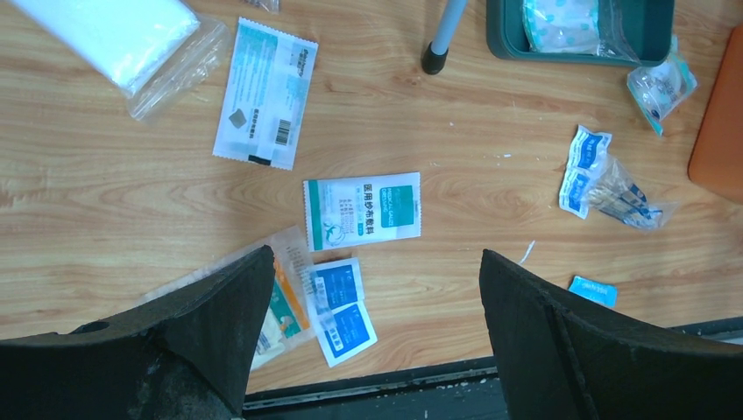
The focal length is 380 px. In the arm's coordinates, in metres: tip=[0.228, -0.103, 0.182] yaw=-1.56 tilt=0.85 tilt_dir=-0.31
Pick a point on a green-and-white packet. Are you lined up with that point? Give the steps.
Green-and-white packet: pixel (362, 210)
Where the gripper would land if it went straight down: (304, 214)
Gap right in the image ≈ 0.049 m
Gap up in the image ≈ 0.002 m
Image right, in the arm's axes = (cos(yaw), sin(yaw)) = (cos(-1.56), sin(-1.56)) = (0.011, -1.000)
Image up, in the arm's axes = (-sin(yaw), cos(yaw)) = (1.000, 0.011)
Move = gap right × image right + gap up × image up = 0.049 × (0.011, -1.000) + 0.002 × (1.000, 0.011) = (0.003, -0.049) m
New position = tip + move = (0.228, -0.103) + (0.003, -0.049) = (0.231, -0.152) m
Length of the move = √(0.003² + (-0.049)²) = 0.049 m
Lined up (within 0.02 m)? 0.049 ≥ 0.02, so no
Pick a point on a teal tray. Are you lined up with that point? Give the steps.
Teal tray: pixel (646, 24)
Where the gripper would land if it went straight down: (304, 214)
Gap right in the image ≈ 0.365 m
Gap up in the image ≈ 0.199 m
Image right, in the arm's axes = (cos(yaw), sin(yaw)) = (cos(-1.56), sin(-1.56)) = (0.011, -1.000)
Image up, in the arm's axes = (-sin(yaw), cos(yaw)) = (1.000, 0.011)
Move = gap right × image right + gap up × image up = 0.365 × (0.011, -1.000) + 0.199 × (1.000, 0.011) = (0.203, -0.363) m
New position = tip + move = (0.228, -0.103) + (0.203, -0.363) = (0.431, -0.466) m
Length of the move = √(0.203² + (-0.363)²) = 0.416 m
Lined up (within 0.02 m)? 0.416 ≥ 0.02, so no
